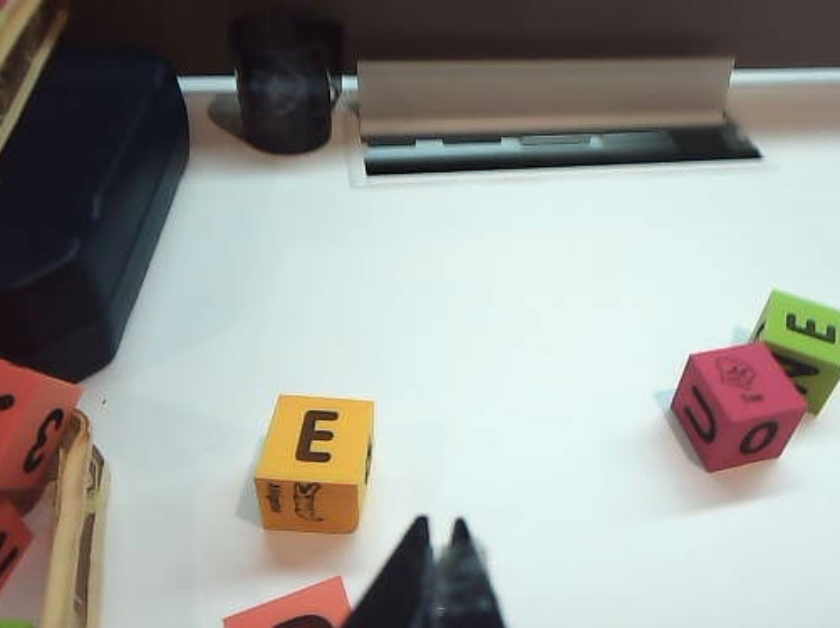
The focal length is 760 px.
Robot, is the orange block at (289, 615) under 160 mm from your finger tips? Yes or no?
no
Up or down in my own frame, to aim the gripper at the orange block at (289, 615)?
down
